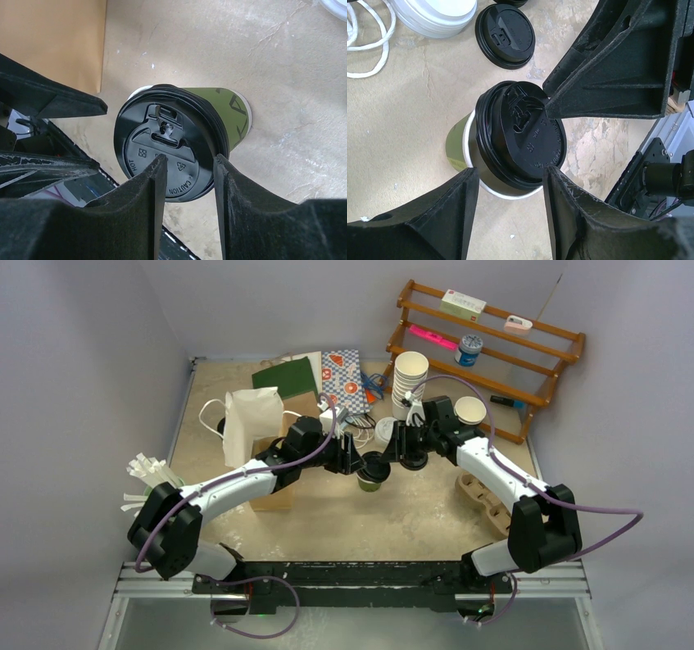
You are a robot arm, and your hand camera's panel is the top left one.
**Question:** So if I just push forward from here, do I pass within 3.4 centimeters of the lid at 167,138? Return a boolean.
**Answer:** True

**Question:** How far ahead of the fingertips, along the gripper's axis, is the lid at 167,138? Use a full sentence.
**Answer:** Looking down the gripper's axis, the fingertips are behind the lid at 167,138 by 1.7 centimeters.

